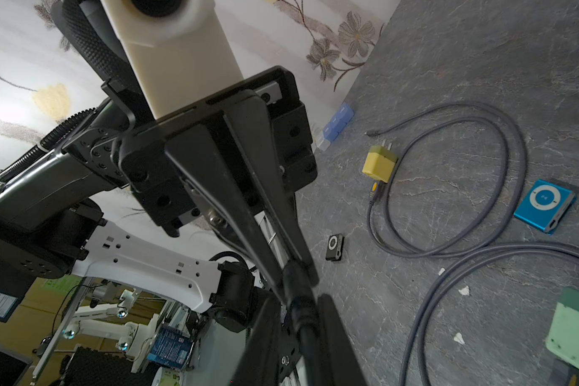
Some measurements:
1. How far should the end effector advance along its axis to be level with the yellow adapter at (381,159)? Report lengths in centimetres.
32.8cm
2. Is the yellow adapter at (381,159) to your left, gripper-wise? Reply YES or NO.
NO
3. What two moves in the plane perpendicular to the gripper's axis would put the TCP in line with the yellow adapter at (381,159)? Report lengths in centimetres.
right 13.3cm, down 11.6cm
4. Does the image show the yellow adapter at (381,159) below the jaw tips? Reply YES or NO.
NO
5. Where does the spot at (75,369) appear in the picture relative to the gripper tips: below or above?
below
